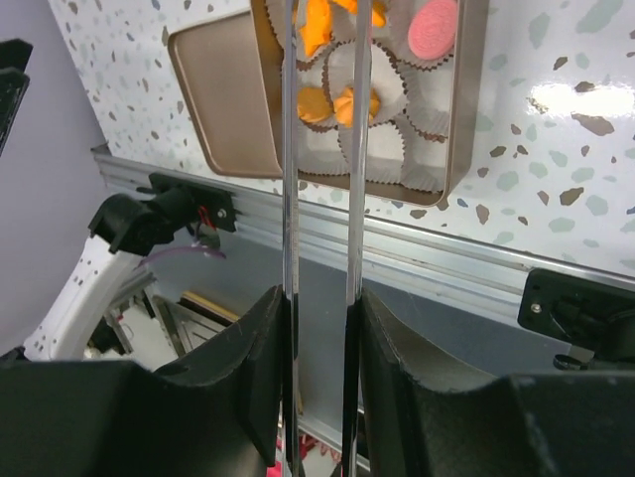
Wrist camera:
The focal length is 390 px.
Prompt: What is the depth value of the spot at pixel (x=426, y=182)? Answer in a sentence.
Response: I'd say 36.4 cm.

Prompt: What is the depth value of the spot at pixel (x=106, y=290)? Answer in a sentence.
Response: I'd say 55.2 cm.

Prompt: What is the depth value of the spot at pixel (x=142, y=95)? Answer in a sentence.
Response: I'd say 58.8 cm.

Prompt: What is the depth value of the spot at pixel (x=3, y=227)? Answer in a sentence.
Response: I'd say 67.9 cm.

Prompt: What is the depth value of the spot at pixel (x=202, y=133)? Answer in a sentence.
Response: I'd say 54.4 cm.

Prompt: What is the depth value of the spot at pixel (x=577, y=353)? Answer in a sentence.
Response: I'd say 37.2 cm.

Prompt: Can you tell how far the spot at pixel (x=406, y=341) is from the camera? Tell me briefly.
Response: Roughly 8.8 cm from the viewpoint.

